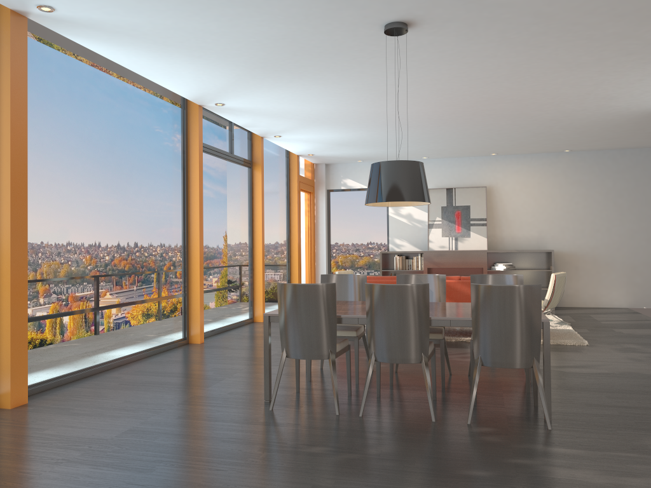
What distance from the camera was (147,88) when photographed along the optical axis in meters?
6.63

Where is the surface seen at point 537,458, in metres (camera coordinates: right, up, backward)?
(1.22, -1.27, -3.25)

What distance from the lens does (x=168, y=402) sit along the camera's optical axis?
4.54 m

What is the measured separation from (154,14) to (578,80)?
4736 mm

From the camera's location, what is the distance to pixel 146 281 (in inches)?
258

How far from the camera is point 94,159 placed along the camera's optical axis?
5.70 m

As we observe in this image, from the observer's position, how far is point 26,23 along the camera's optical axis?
461cm

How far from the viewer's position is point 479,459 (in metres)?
3.24

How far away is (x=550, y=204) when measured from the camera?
11530 millimetres

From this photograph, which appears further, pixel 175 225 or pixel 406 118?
pixel 406 118

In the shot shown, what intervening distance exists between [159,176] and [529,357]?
15.8 ft

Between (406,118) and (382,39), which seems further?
(406,118)

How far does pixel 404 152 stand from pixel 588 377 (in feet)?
22.2

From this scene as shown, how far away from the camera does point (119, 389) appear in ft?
16.4

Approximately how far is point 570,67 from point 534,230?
238 inches

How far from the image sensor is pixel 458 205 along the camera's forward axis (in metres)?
11.8

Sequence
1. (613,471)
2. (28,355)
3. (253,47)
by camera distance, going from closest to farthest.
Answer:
(613,471) < (28,355) < (253,47)

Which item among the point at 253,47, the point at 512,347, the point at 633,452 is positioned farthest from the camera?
the point at 253,47

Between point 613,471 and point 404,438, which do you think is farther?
point 404,438

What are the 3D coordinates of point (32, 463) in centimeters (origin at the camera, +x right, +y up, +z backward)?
(-169, -130, -326)

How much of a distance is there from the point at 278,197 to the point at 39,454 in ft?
25.7

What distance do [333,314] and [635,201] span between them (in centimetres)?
923

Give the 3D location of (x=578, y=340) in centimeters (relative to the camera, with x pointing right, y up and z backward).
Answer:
(318, -128, -707)
